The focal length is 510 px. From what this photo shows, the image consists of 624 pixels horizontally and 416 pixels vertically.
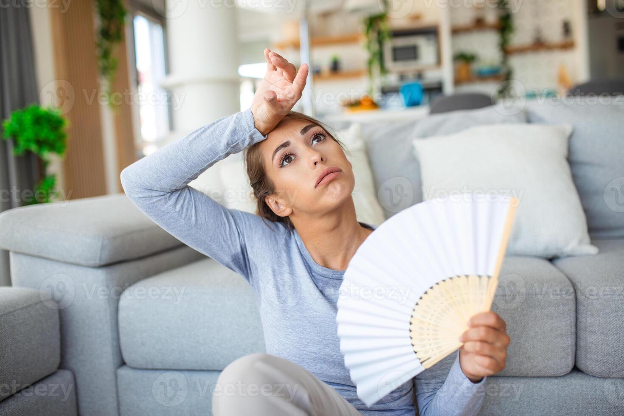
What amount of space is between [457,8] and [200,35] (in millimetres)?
4848

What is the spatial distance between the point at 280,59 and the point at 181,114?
91.6 inches

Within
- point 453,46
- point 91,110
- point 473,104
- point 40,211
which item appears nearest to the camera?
point 40,211

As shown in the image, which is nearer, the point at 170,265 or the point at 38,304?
the point at 38,304

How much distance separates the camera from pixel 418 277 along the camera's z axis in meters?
0.92

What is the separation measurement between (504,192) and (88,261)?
1406 millimetres

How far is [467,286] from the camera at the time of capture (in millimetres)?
888

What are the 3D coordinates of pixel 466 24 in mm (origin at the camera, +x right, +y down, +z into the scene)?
(2093, -2491, 6863)

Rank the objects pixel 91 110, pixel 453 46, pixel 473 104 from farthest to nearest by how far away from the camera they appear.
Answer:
pixel 453 46 > pixel 91 110 > pixel 473 104

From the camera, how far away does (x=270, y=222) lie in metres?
1.35

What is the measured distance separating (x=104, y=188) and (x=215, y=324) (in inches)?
194

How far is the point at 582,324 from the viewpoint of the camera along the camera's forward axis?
4.51ft

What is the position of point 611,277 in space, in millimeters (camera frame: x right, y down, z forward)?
(832, 193, 1407)

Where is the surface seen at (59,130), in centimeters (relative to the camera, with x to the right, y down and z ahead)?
(-205, -63, 410)

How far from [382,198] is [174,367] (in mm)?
984

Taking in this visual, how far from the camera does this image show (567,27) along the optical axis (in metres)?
6.70

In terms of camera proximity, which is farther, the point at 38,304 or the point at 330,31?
the point at 330,31

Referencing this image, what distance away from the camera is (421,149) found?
1.99m

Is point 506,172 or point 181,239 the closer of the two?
point 181,239

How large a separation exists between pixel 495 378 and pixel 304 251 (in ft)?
2.15

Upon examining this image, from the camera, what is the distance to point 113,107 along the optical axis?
5.94 m

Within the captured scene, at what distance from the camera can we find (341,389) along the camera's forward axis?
3.78ft

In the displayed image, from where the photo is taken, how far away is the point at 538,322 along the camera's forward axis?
138 centimetres
